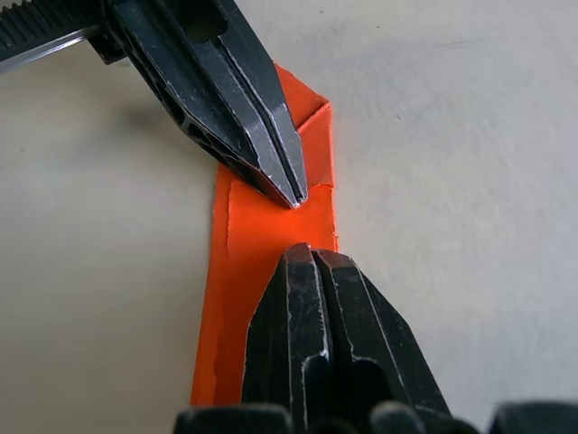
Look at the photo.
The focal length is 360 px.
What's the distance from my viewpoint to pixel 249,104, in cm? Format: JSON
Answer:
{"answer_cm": 10.0}
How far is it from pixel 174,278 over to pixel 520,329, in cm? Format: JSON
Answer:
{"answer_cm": 10.0}
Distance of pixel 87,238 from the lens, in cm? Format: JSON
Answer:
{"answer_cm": 11.2}
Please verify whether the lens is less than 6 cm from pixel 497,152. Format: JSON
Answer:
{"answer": false}
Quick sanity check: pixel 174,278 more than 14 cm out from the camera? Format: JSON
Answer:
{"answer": false}
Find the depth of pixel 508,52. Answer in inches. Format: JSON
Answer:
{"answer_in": 5.4}
